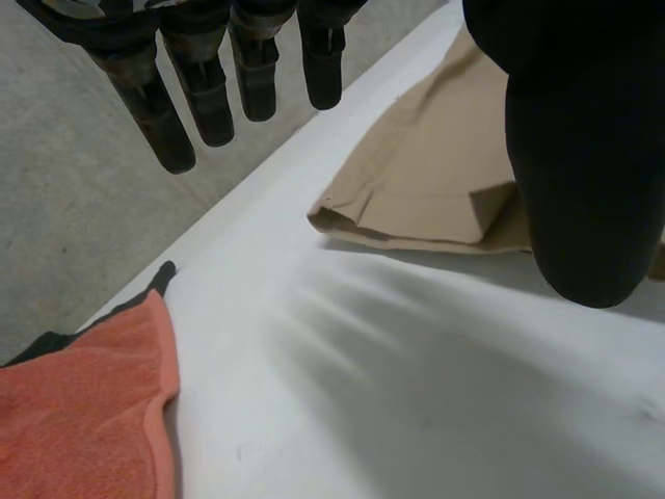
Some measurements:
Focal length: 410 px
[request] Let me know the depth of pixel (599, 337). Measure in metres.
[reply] ~0.16 metres
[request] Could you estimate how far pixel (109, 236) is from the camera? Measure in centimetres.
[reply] ~64 centimetres
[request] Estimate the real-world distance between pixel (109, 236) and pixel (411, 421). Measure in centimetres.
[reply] ~61 centimetres
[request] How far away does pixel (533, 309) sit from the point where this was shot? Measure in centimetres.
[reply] ~18 centimetres
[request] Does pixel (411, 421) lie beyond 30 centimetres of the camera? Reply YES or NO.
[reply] NO
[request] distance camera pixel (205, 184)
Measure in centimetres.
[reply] ~69 centimetres
